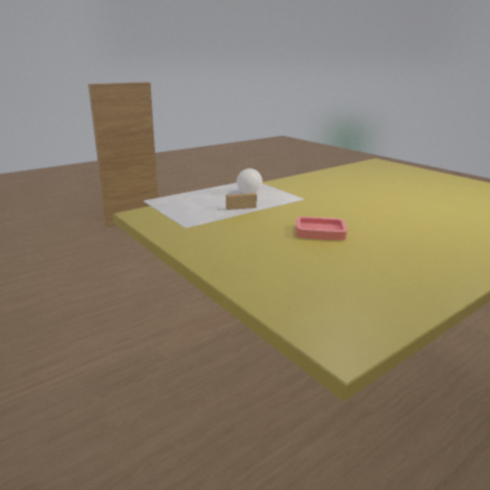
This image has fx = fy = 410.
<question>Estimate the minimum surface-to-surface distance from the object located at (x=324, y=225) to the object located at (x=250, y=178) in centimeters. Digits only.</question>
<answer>22.1</answer>
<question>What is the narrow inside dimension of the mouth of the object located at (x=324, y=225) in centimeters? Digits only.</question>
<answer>6.6</answer>
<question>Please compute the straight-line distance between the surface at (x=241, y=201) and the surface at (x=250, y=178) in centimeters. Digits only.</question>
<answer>10.9</answer>
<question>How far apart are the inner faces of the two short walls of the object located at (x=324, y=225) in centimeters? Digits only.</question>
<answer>9.3</answer>
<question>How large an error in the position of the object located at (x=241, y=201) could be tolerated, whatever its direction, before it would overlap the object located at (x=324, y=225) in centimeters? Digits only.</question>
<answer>14.5</answer>
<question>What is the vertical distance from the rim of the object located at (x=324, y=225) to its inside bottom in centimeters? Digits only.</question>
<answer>1.2</answer>
